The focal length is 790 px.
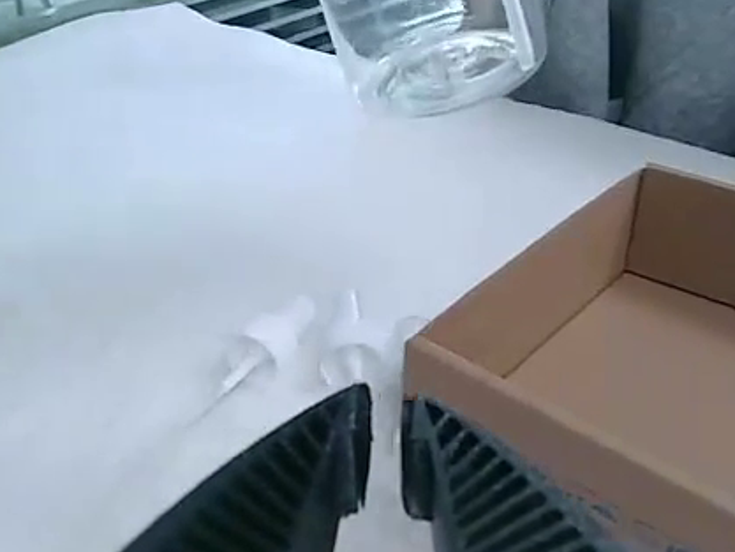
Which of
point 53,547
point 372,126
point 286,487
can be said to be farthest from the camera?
point 372,126

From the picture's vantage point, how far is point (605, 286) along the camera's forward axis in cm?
40.7

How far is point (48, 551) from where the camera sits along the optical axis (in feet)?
0.902

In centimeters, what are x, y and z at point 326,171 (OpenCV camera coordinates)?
(-2.6, -6.8, 52.4)

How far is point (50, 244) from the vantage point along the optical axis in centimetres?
44.5

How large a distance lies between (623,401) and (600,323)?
57 millimetres

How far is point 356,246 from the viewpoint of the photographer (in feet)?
1.472

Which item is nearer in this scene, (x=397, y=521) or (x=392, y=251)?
(x=397, y=521)

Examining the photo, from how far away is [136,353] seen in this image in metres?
0.367

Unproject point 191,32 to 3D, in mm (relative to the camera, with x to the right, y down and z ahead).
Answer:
(-162, -224, 763)

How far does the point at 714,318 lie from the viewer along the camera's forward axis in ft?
1.253

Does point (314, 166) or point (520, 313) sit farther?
point (314, 166)

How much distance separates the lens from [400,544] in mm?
271

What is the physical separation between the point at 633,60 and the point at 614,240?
0.231 m

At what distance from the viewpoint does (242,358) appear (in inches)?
14.33

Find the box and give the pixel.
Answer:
[603,420]

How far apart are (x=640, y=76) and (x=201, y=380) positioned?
0.389 m

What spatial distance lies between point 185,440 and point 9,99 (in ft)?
1.318
